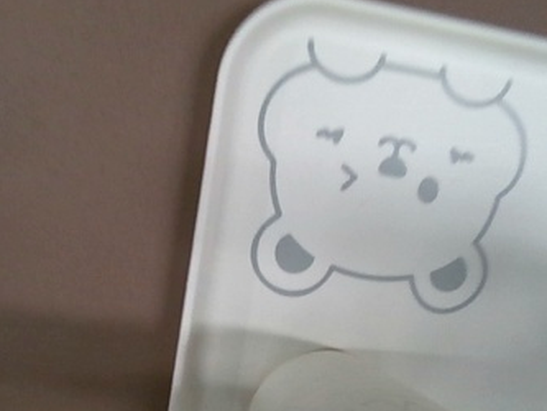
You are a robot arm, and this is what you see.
In this image, the depth of the point at <424, 263> is roughly 24.4 cm.
The z-distance from the camera to the point at <488, 66> is 23.9 cm.
The point at <166, 408> has a depth from the camera of 23.2 cm.
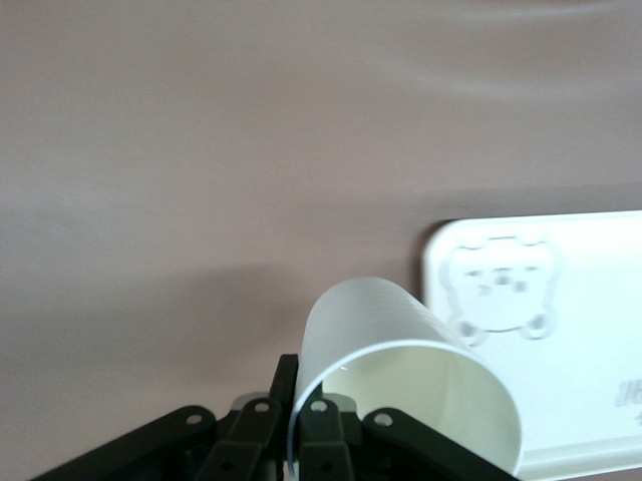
In this image, the depth of the point at <218, 251> is roughly 27.9 cm.
The z-distance from the camera to the point at <589, 452> is 33.4 cm.
The point at <173, 315> has a depth from the camera of 27.7 cm.
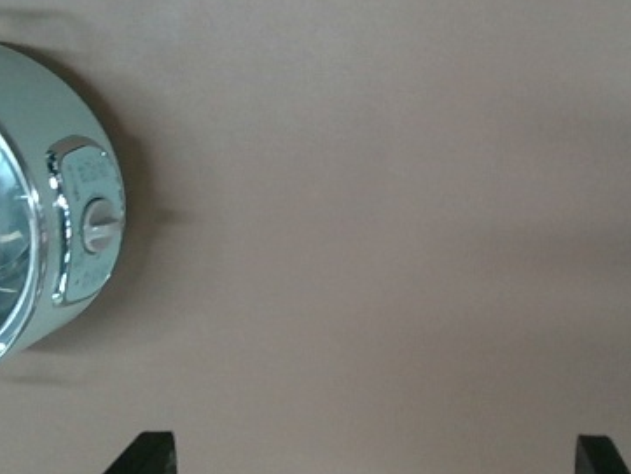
In this image, the depth of the point at <238, 460> is roughly 64.6 cm.
The z-distance from the camera to the point at <268, 214> is 58.2 cm.
The point at <528, 13> has a depth from the camera of 50.4 cm.
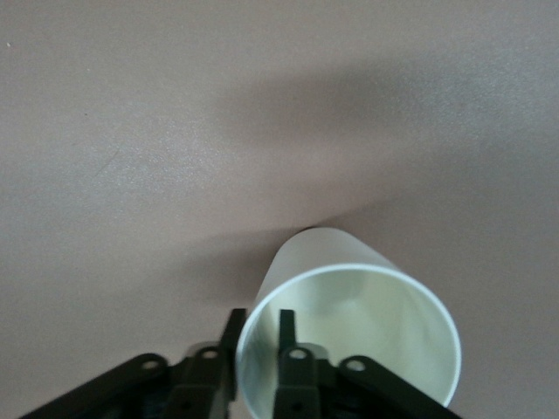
In this image, the depth of the point at <81, 376> is roughly 21.0 cm.
The z-distance from the camera to the point at <458, 54> is 17.0 cm.
The point at <437, 328> has a depth from the camera of 12.6 cm.
